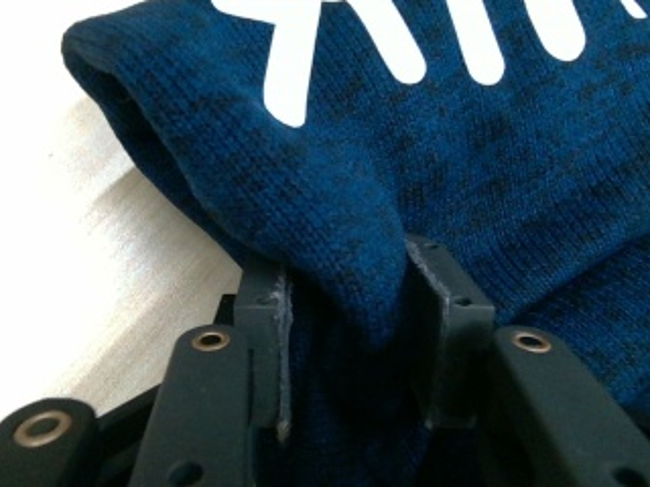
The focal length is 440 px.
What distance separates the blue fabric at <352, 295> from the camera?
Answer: Its depth is about 8cm.
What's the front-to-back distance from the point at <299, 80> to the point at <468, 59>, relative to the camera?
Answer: Around 3cm, I think.
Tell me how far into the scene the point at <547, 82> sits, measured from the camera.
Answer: That's 13cm.
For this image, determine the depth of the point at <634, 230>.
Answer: Close to 12cm.
